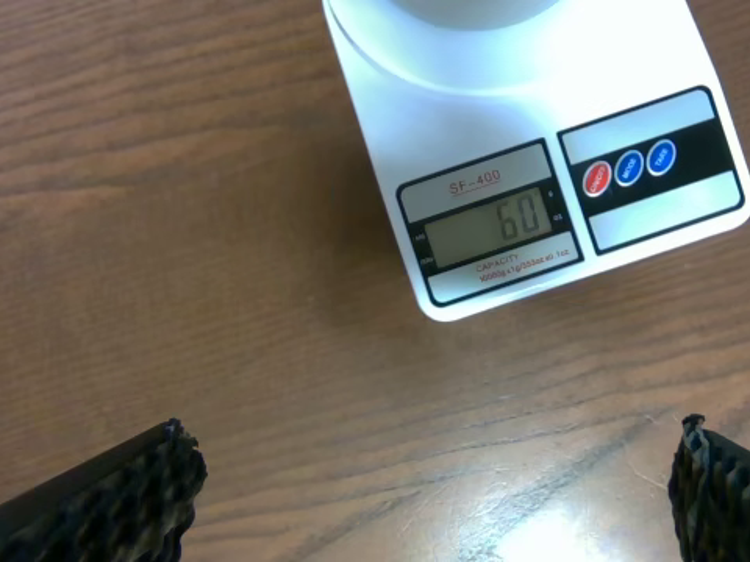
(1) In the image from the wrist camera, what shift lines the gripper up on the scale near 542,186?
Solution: right: 45 millimeters, up: 13 millimeters
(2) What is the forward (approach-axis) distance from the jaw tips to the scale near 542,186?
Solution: 142 millimeters
